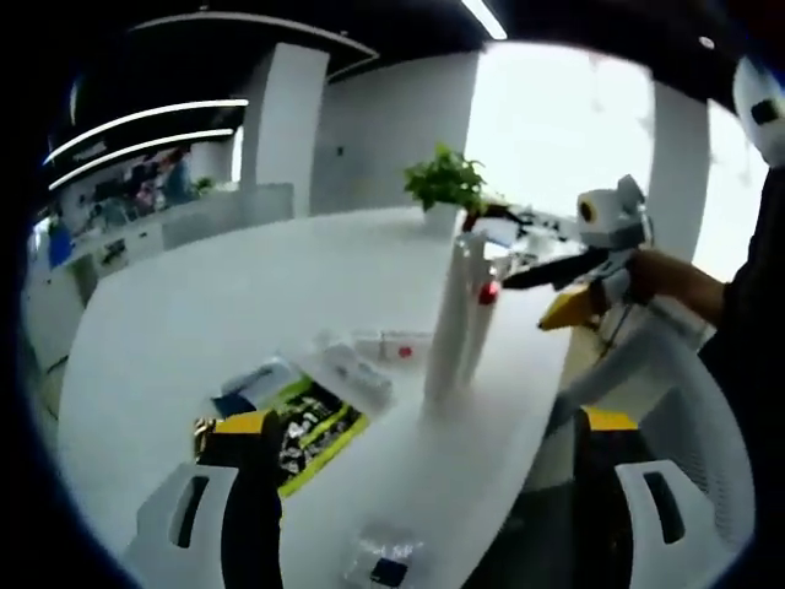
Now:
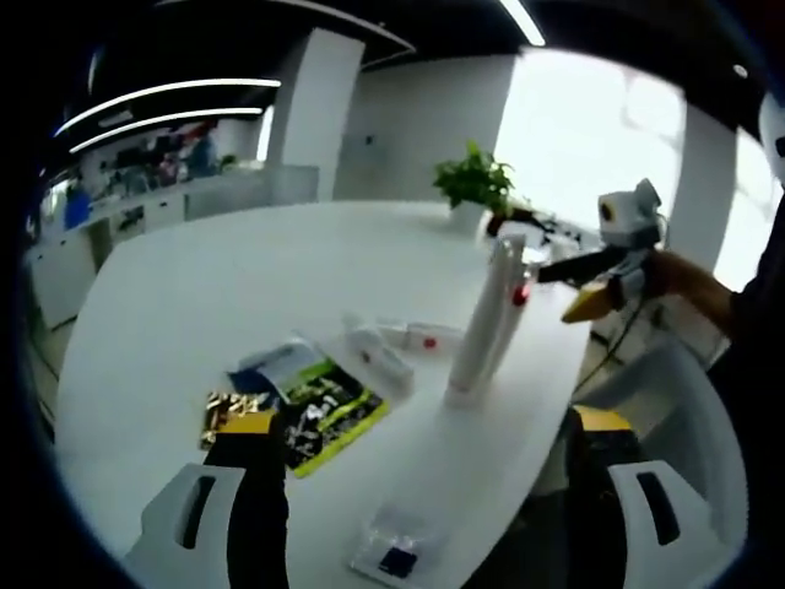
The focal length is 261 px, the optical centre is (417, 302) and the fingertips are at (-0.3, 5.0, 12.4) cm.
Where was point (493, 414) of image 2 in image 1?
[473, 419]
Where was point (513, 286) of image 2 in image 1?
[478, 284]
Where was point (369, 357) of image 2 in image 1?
[345, 371]
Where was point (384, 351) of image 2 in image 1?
[359, 364]
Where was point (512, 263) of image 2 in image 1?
[470, 262]
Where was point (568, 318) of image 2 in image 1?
[546, 324]
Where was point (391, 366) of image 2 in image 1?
[367, 378]
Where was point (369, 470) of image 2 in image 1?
[353, 483]
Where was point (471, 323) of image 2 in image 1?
[437, 327]
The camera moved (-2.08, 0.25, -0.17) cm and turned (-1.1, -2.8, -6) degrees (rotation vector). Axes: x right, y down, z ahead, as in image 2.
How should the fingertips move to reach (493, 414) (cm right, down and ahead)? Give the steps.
Same point in image 1: (473, 419)
Lens distortion: too large to triangulate
Depth ≈ 26.1 cm
Right of the camera ≈ 8.4 cm
Down from the camera ≈ 12.4 cm
Offset = (right, down, depth) − fingertips = (8.4, 12.4, 26.1) − (-0.3, 5.0, 12.4) = (8.7, 7.4, 13.7) cm
Between the fingers? no
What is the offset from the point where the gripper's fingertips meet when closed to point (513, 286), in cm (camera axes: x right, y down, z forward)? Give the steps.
Same point in image 1: (478, 284)
Lens distortion: too large to triangulate
Depth ≈ 20.7 cm
Right of the camera ≈ 8.0 cm
Down from the camera ≈ -1.3 cm
Offset = (right, down, depth) − fingertips = (8.0, -1.3, 20.7) − (-0.3, 5.0, 12.4) = (8.3, -6.3, 8.3) cm
Between the fingers? no
